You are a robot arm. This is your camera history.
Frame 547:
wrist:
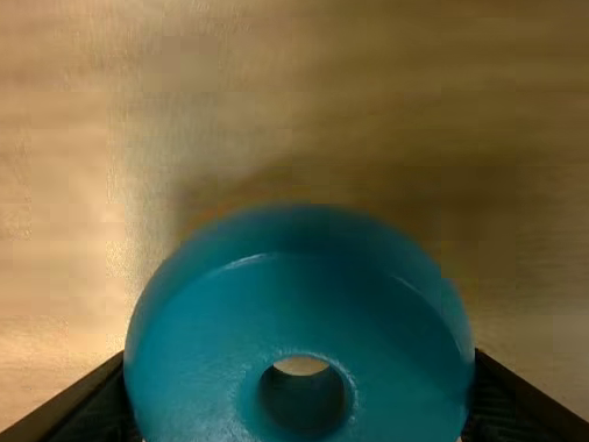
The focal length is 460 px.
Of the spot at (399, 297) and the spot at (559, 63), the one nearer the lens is the spot at (399, 297).
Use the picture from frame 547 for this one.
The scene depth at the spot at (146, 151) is 4 in.
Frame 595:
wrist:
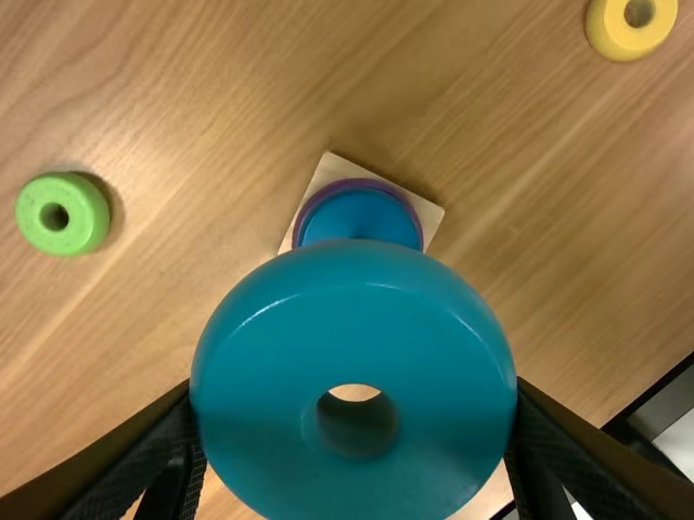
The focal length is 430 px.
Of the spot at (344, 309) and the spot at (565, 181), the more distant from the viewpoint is the spot at (565, 181).
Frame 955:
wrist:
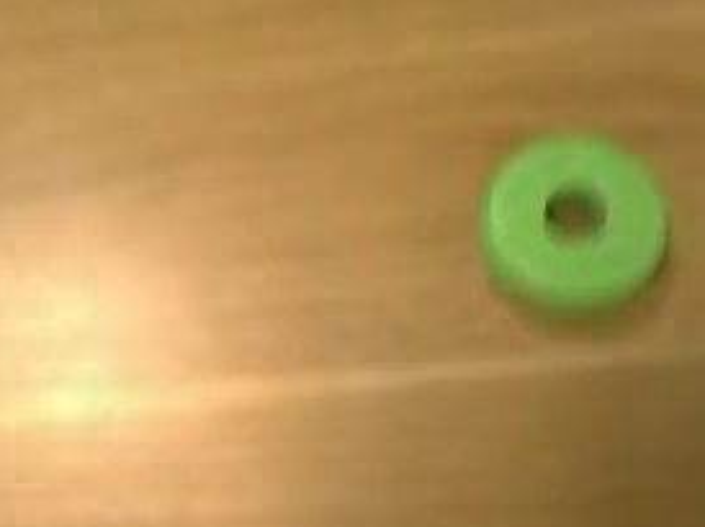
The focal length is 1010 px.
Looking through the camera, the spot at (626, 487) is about 11 in away.
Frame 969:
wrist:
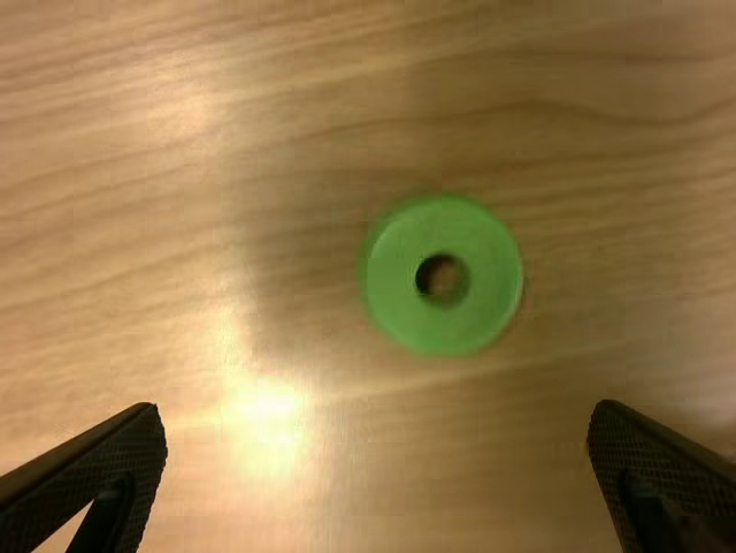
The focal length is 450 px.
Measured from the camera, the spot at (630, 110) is 6 in away.
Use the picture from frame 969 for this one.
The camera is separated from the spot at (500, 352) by 6 in.
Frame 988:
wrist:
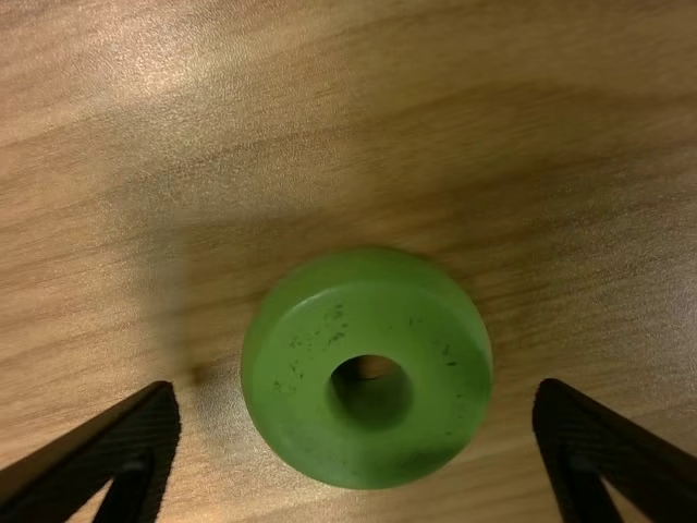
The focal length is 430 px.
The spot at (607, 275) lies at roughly 4 in from the camera.
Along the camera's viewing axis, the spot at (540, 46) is 3 in out.
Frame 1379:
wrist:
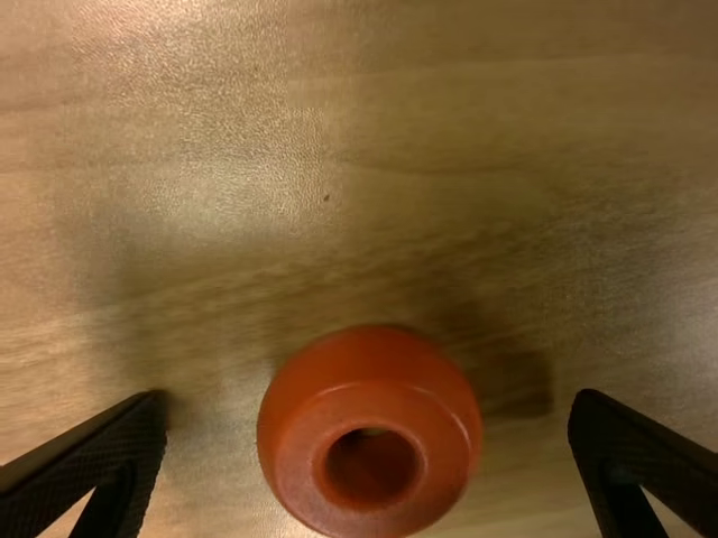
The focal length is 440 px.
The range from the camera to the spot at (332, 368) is 3 in.
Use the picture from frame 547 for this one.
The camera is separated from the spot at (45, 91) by 4 in.
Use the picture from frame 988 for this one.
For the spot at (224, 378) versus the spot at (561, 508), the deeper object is the spot at (224, 378).
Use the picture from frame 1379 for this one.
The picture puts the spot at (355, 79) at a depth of 3 in.
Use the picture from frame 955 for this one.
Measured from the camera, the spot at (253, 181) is 12 in away.
